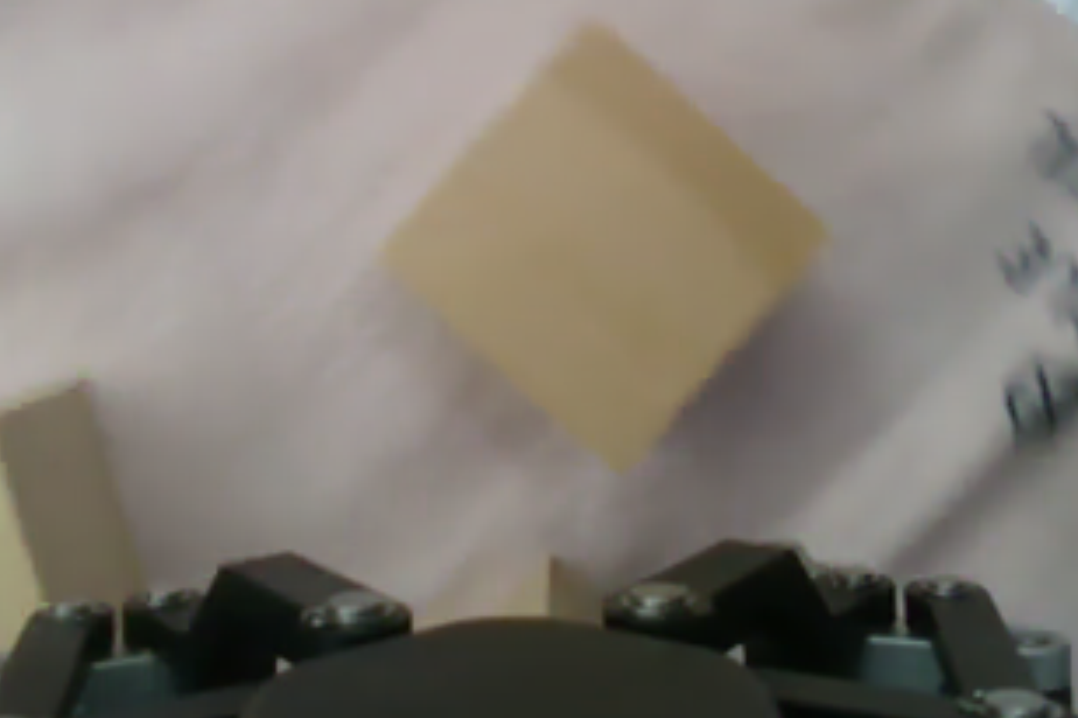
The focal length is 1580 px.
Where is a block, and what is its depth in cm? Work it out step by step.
Pixel: (607, 243)
Opposite edges: (498, 367), (713, 122)
Apparent size = √((713 − 498)² + (367 − 122)²) = 326 px
True size ≈ 5.8 cm
Depth = focal length × true size / apparent size = 1580 × 5.8 / 326 = 28.1 cm
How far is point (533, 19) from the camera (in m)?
0.341
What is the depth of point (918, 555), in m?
0.336
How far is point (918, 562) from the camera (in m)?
0.336
